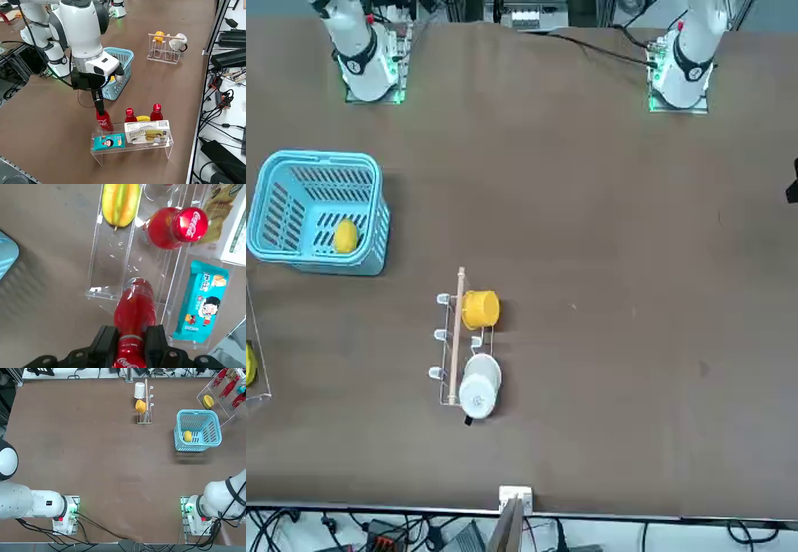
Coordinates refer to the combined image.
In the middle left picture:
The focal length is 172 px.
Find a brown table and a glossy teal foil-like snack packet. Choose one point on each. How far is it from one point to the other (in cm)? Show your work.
Brown table: at (40, 238), depth ≈ 36.9 cm
Glossy teal foil-like snack packet: at (198, 306), depth ≈ 23.7 cm
Difference across the image ≈ 32.5 cm
Depth difference = 36.9 - 23.7 = 13.2 cm
Distance = sqrt(difference across the image^2 + depth difference^2) = sqrt(32.5^2 + 13.2^2) = 35.1 cm
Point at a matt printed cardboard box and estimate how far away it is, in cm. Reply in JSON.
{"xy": [242, 215], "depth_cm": 15.2}
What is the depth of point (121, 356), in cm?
11.7
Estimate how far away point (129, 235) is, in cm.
38.8
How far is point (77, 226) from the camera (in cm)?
37.2
